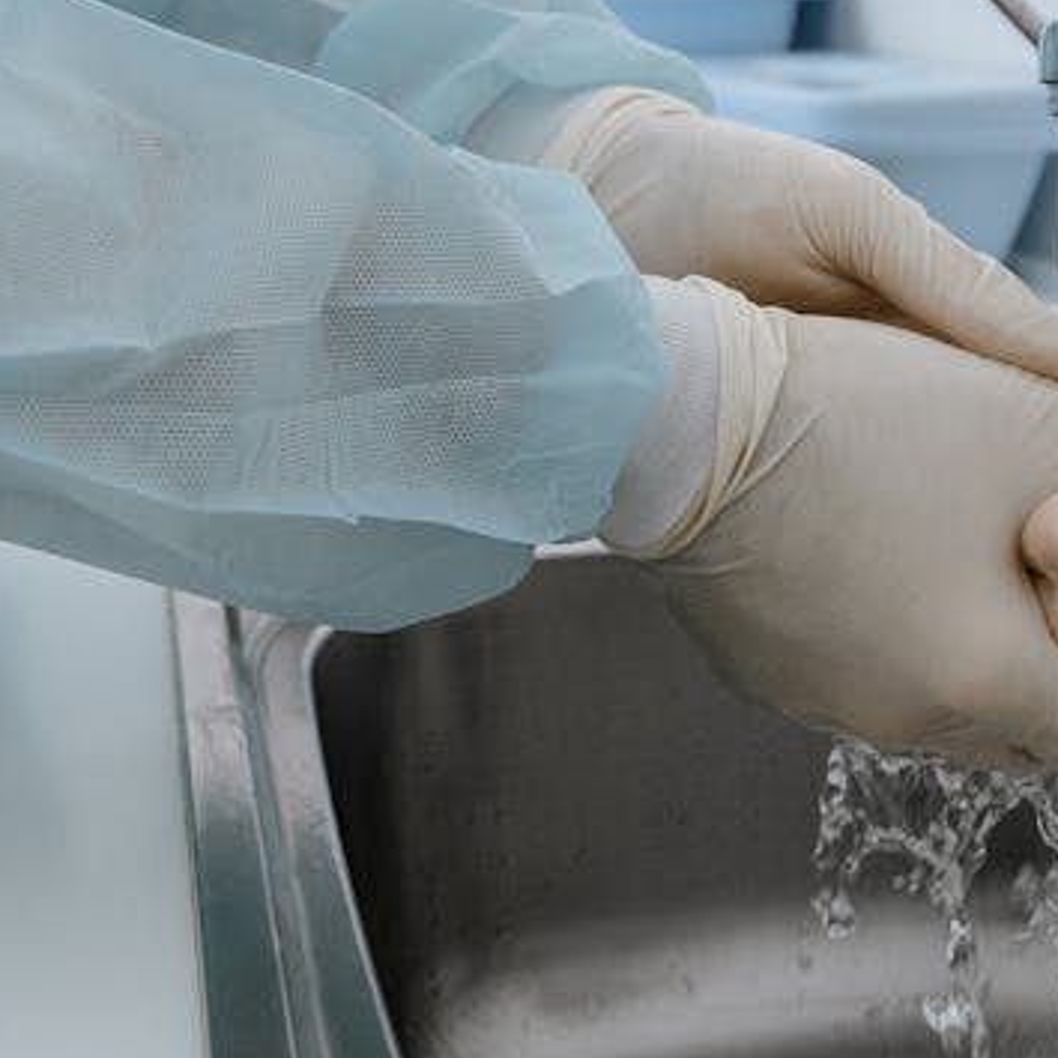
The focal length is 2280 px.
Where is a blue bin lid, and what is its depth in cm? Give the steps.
Pixel: (883, 103)
Edge pixels: (706, 79), (1050, 118)
Span in the image = sqrt((1050 - 706)^2 + (118 - 79)^2) = 346 px
True span: about 14.3 cm
Depth = focal length * true span / span in the image = 2280 * 14.3 / 346 = 94.2 cm
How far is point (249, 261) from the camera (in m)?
0.454
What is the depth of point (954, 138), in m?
0.945
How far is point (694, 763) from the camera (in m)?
0.746
